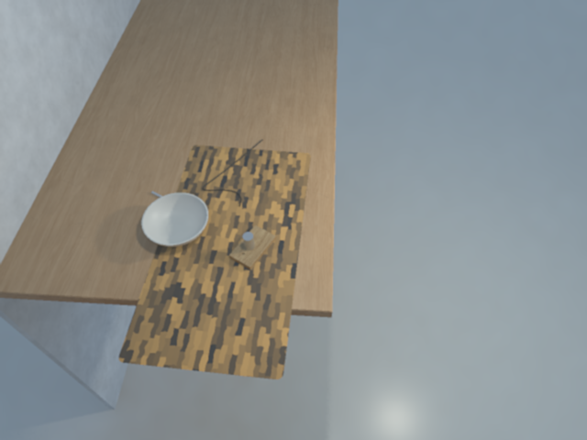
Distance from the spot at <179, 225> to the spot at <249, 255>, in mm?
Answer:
198 mm
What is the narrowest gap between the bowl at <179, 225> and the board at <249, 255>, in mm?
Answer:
84 mm
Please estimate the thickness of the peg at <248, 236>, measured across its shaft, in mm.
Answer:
24 mm
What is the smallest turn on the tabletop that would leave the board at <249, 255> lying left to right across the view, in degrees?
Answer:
57 degrees
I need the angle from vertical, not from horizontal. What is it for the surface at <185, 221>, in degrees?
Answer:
89 degrees
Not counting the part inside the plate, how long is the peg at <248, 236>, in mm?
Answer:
41 mm
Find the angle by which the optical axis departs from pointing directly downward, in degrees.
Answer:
37 degrees
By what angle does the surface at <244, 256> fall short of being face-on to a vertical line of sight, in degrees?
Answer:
1 degree
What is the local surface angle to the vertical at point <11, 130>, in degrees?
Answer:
0 degrees
